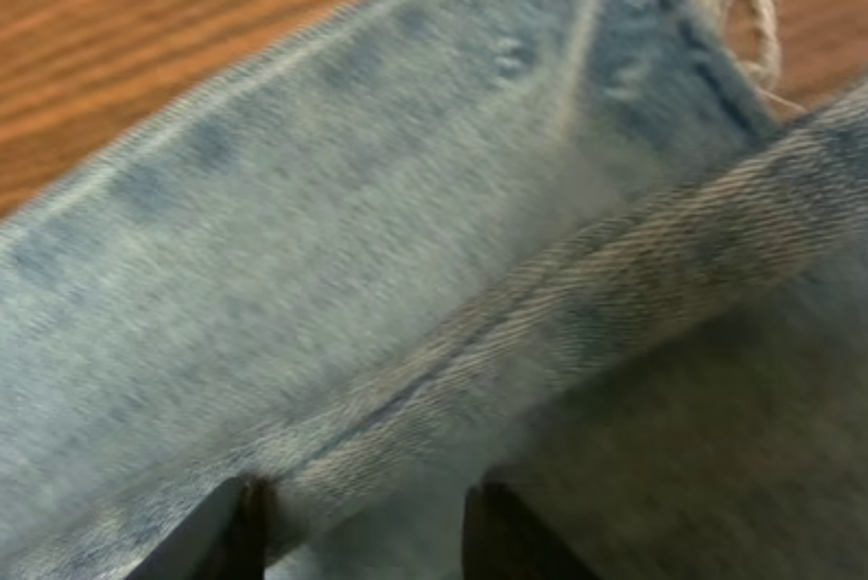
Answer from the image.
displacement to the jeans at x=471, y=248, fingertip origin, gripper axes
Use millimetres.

right by 18 mm; up by 24 mm; forward by 34 mm

